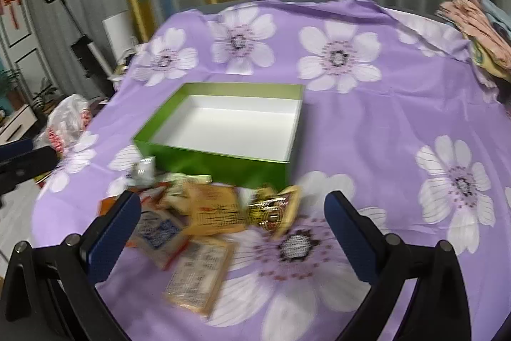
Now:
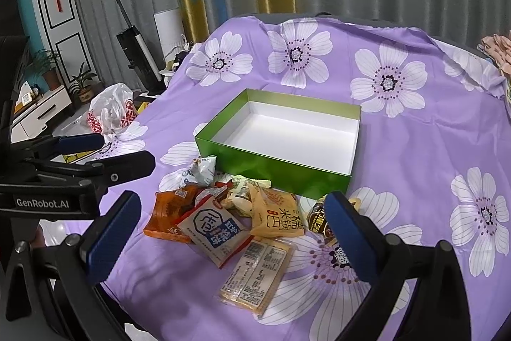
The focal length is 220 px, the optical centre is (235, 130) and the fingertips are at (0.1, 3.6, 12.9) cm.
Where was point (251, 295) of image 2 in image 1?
[195, 296]
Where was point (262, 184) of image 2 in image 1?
[200, 180]
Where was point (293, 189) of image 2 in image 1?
[235, 181]
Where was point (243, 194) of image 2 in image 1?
[179, 192]
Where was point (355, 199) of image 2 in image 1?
[299, 186]
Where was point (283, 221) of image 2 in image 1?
[218, 217]
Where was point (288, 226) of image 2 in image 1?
[224, 222]
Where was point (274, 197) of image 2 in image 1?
[209, 193]
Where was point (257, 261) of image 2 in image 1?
[197, 261]
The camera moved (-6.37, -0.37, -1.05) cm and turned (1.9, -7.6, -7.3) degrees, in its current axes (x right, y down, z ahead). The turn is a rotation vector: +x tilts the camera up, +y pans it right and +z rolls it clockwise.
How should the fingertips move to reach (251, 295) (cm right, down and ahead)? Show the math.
Same point in image 1: (195, 296)
Lens distortion: too large to triangulate
Estimated depth: about 20.1 cm
Right of the camera: about 1.9 cm
Down from the camera: about 19.1 cm
From the fingertips = (right, down, depth) - fingertips = (1.9, 19.1, 20.1) - (0.1, 3.6, 12.9) = (1.8, 15.5, 7.2) cm
Between the fingers? no
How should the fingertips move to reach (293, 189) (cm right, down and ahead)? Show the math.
Same point in image 1: (235, 181)
Lens distortion: too large to triangulate
Estimated depth: about 33.2 cm
Right of the camera: about 9.3 cm
Down from the camera: about 9.5 cm
From the fingertips = (right, down, depth) - fingertips = (9.3, 9.5, 33.2) - (0.1, 3.6, 12.9) = (9.2, 5.9, 20.3) cm
Between the fingers? no
